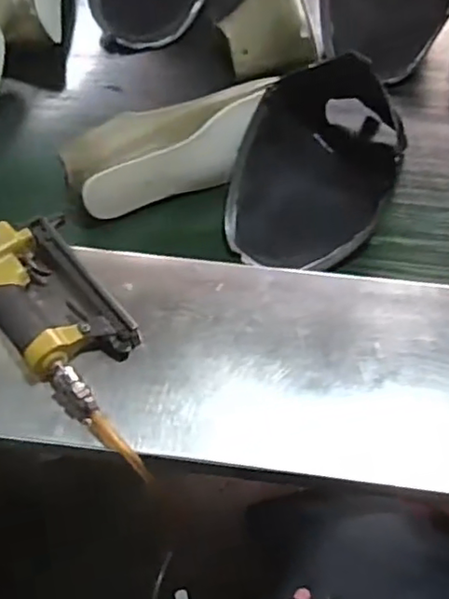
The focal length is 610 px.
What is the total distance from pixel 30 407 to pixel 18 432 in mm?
26

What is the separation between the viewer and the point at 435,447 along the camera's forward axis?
0.541m

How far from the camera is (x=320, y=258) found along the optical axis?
68.1 cm

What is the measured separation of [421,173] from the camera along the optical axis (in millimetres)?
745

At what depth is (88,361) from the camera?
599mm

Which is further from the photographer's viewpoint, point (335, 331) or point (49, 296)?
point (49, 296)

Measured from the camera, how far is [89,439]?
562mm

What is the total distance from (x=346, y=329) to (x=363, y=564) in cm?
22.2

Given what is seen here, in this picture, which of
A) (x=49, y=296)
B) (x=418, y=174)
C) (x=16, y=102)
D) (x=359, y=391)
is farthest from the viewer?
(x=16, y=102)

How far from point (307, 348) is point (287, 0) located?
1.628ft

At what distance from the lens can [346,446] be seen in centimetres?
55.0

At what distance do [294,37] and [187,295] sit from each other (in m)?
0.397

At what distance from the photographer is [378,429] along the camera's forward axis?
0.554 meters

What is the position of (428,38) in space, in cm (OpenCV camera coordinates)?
(26.3, -32.8, 79.2)

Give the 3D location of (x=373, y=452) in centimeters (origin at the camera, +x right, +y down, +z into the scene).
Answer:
(14.0, 14.4, 54.5)

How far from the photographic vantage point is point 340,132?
0.797 m

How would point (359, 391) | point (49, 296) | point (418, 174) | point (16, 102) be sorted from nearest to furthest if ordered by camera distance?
point (359, 391) → point (49, 296) → point (418, 174) → point (16, 102)

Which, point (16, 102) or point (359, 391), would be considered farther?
point (16, 102)

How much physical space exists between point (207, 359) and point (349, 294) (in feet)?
0.521

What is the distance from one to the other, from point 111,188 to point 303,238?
22.1 cm

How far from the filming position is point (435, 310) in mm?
609

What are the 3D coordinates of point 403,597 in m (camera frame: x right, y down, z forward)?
(0.153, 0.254, 0.483)

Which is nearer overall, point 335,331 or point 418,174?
point 335,331
